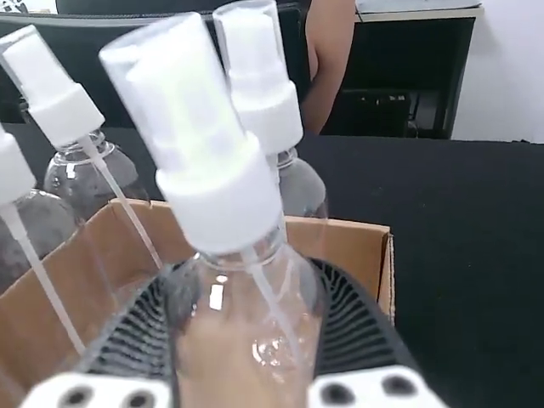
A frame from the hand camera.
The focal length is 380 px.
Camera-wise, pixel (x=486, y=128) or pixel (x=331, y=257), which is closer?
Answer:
pixel (x=331, y=257)
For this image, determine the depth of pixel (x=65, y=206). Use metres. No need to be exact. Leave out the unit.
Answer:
0.14
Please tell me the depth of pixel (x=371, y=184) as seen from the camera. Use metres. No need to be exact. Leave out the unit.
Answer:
0.31
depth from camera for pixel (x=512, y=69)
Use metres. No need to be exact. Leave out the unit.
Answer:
1.56
